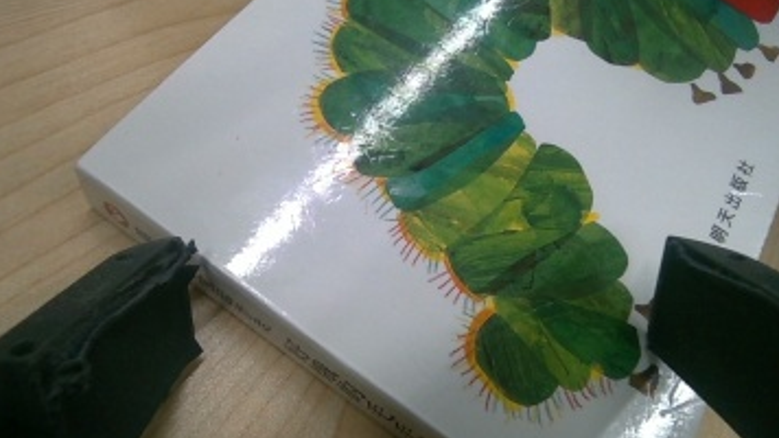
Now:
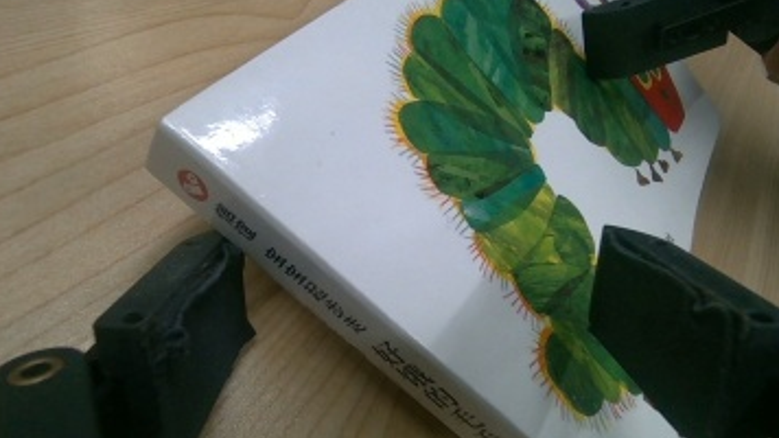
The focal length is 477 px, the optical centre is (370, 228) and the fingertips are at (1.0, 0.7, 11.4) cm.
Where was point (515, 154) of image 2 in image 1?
[481, 106]
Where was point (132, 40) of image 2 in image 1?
[92, 20]
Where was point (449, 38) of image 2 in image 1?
out of view
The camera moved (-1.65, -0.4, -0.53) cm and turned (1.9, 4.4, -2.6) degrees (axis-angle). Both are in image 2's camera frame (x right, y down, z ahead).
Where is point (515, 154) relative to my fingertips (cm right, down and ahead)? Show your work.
Same point in image 1: (481, 106)
Lens distortion: small
Without the rotation = (481, 106) rotated by (-1.9, -4.4, 2.6) degrees = (447, 129)
Parallax in x = 447 - 515 = -68 px
Pixels from centre = 447 - 370 = 77 px
Depth = (focal length · move right - pixels from centre · move ahead) / parallax = (477 · (-1.65) - 77 · (-0.53)) / (-68) = (-787.05 - (-40.81)) / (-68) = -746.24 / (-68) = 11.0 cm
Right of the camera = (x - centre x) · depth / focal length = (515 - 370) · 11.0 / 477 = 3.3 cm
Down from the camera = (y - centre y) · depth / focal length = (154 - 228) · 11.0 / 477 = -1.7 cm
Offset = (right, down, depth) - fingertips = (3.3, -1.7, 11.0) - (1.0, 0.7, 11.4) = (2.3, -2.4, -0.4) cm
Is that point where the fingertips would close? no
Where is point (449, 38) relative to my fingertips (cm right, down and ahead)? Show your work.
Same point in image 1: out of view, so can't triangulate
Estimated depth ≈ 11.2 cm
Right of the camera = (x - centre x) · depth / focal length = (449 - 370) · 11.2 / 477 = 1.9 cm
Down from the camera = (y - centre y) · depth / focal length = (38 - 228) · 11.2 / 477 = -4.5 cm
Offset = (right, down, depth) - fingertips = (1.9, -4.5, 11.2) - (1.0, 0.7, 11.4) = (0.9, -5.2, -0.2) cm
Is that point where the fingertips would close? no
